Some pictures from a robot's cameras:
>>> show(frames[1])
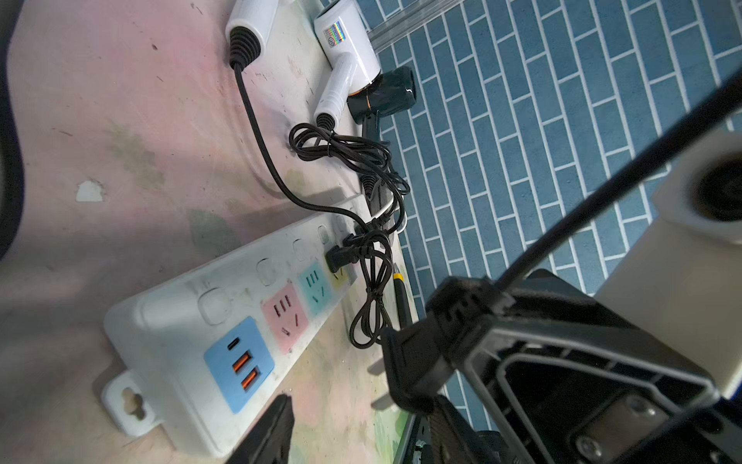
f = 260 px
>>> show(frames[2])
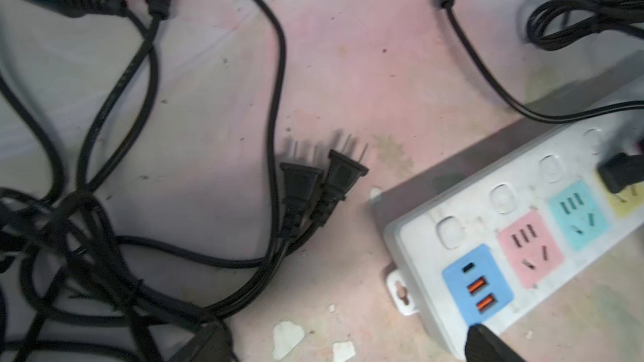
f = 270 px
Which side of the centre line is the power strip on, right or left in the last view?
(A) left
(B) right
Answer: (B) right
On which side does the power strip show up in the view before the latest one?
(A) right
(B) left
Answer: (B) left
